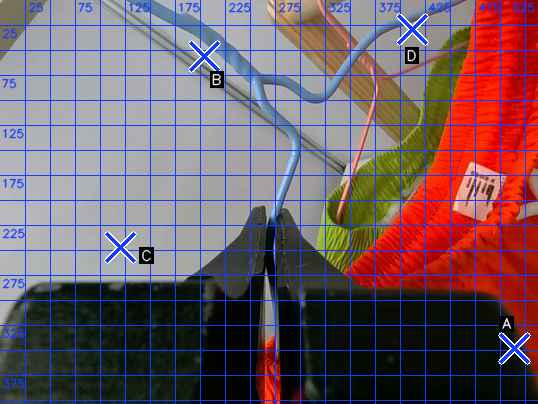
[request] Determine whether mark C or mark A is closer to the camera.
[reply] The closer one is mark A.
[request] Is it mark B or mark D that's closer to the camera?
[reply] Pretty sure it's mark D.
